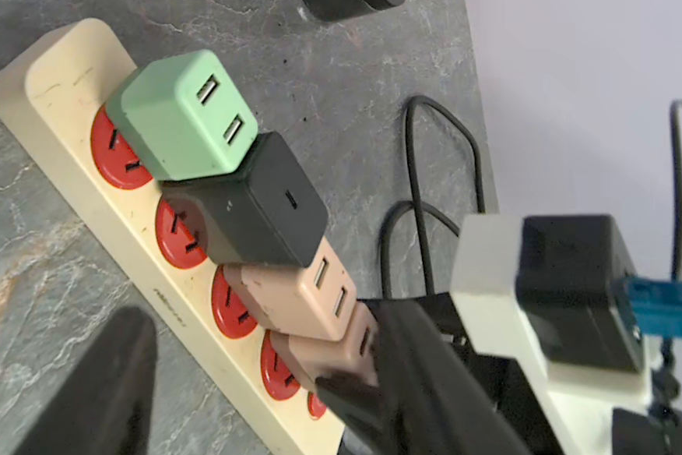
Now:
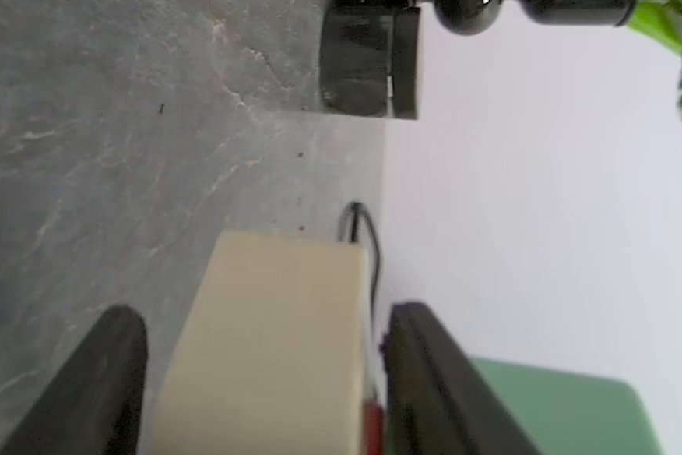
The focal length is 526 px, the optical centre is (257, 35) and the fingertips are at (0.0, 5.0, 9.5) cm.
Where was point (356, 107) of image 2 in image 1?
[340, 11]
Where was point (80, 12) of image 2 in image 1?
out of view
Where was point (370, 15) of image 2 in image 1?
out of view
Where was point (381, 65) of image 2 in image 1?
out of view
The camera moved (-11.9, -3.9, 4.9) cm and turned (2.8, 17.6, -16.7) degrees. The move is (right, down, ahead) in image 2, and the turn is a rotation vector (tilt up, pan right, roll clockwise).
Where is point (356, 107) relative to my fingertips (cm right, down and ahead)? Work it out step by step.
Match in image 1: (340, 11)
Lens distortion: small
With the camera's turn undone = (340, 11) rotated by (-2.8, -17.6, 16.7) degrees = (179, 38)
Disparity in x = 179 − 356 = -177 px
Pixels from centre = 179 − 257 = -78 px
Depth = (focal length × move right − pixels from centre × move ahead) ÷ disparity = (526 × (-11.9) − (-78) × 4.9) ÷ (-177) = (-6259.4 − (-382.2)) ÷ (-177) = -5877.2 ÷ (-177) = 33.2 cm
Right of the camera ≈ 6.2 cm
Down from the camera ≈ 4.3 cm
Offset = (right, down, depth) − fingertips = (6.2, 4.3, 33.2) − (0.0, 5.0, 9.5) = (6.2, -0.7, 23.7) cm
Is that point where the fingertips would close? no
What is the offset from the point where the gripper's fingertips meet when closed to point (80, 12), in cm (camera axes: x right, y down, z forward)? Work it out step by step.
Match in image 1: out of view, so can't triangulate
Depth ≈ 11.7 cm
Right of the camera = (x − centre x) × depth ÷ focal length = (80 − 257) × 11.7 ÷ 526 = -3.9 cm
Down from the camera = (y − centre y) × depth ÷ focal length = (12 − 35) × 11.7 ÷ 526 = -0.5 cm
Offset = (right, down, depth) − fingertips = (-3.9, -0.5, 11.7) − (0.0, 5.0, 9.5) = (-3.9, -5.5, 2.2) cm
Is that point where the fingertips would close? no
